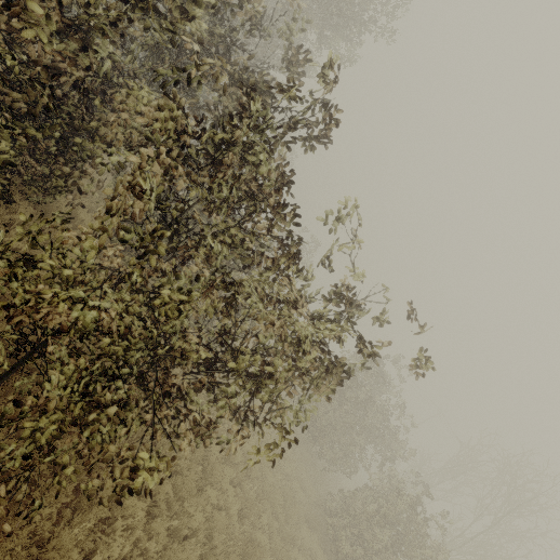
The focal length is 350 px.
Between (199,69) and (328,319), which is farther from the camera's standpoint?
(328,319)

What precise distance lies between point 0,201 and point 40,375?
4413 millimetres

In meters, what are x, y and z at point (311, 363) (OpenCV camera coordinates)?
(0.38, 1.03, 4.45)

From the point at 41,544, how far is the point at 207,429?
2.33 metres

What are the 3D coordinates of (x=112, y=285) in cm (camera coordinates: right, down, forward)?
(-195, 6, 392)

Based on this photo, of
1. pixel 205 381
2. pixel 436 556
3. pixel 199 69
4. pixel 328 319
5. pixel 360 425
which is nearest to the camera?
pixel 199 69

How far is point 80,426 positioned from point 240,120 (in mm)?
3823

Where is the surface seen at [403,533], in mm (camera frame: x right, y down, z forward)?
(4547, 9399, 13935)

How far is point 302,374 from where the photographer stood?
179 inches

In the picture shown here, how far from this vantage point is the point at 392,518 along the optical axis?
14.5 m

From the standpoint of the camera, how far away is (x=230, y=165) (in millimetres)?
3308

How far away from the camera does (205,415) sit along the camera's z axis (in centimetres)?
441

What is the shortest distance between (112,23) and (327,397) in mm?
5548

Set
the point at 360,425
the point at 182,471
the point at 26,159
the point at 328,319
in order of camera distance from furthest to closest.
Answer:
1. the point at 360,425
2. the point at 182,471
3. the point at 26,159
4. the point at 328,319

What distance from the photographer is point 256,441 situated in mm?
12738

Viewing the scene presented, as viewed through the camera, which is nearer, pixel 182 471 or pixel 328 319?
pixel 328 319

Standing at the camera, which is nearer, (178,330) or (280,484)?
(178,330)

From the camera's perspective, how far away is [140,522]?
19.7ft

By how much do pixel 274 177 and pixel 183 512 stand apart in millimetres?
7230

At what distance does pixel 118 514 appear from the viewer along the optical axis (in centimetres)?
584

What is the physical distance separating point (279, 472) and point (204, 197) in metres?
13.4

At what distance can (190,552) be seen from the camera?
681cm

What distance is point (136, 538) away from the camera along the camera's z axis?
602cm
